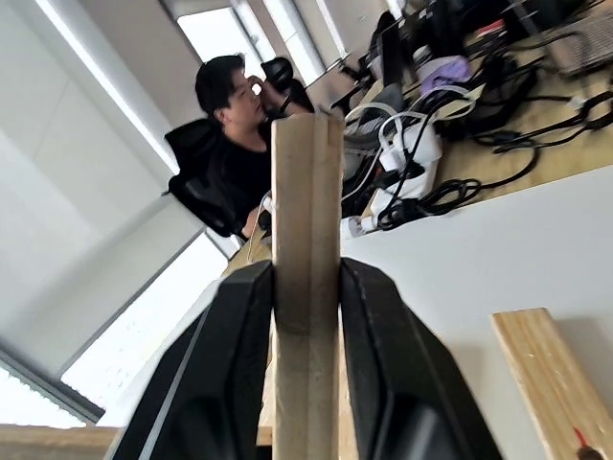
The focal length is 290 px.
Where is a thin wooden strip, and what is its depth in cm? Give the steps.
Location: (562, 402)
Endpoints: (524, 398), (583, 373)
Size in pixels = √((583 − 524)² + (398 − 373)²) = 64 px
Real size ≈ 3.5 cm
Distance from the camera = focal length × real size / size in pixels = 290 × 3.5 / 64 = 15.9 cm
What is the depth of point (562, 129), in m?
0.40
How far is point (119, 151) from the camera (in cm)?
161.3
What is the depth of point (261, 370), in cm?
7.6
